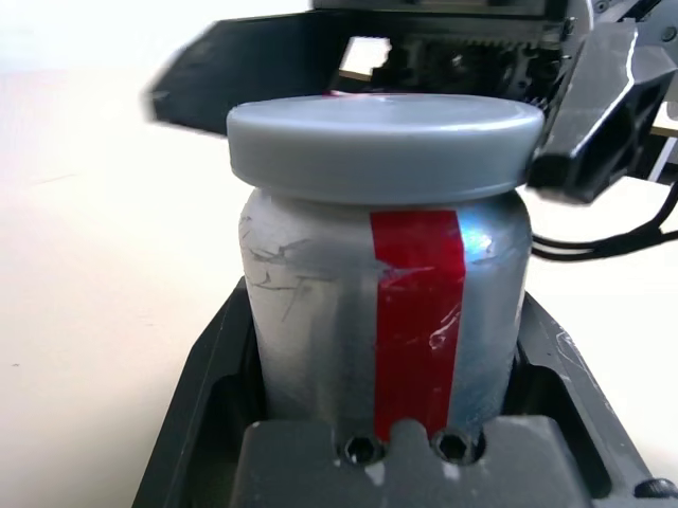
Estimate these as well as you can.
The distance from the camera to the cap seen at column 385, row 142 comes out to 0.070 metres.
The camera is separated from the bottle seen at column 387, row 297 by 0.077 metres.
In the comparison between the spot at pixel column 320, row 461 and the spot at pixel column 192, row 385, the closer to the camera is the spot at pixel column 320, row 461.
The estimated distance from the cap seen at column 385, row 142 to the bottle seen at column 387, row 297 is 0.028 metres.
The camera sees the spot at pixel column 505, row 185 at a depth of 0.079 metres.
